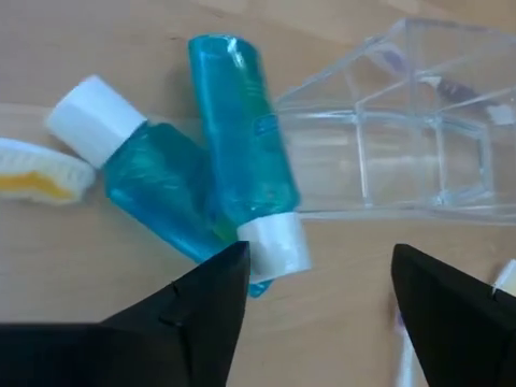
(1) Compare the true physical dimensions of the white cap at <95, 119> and the small blue bottle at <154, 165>. Which is smaller?
Solution: white cap
(2) For horizontal centring in the photo, must the small blue bottle travel left or right?
Solution: right
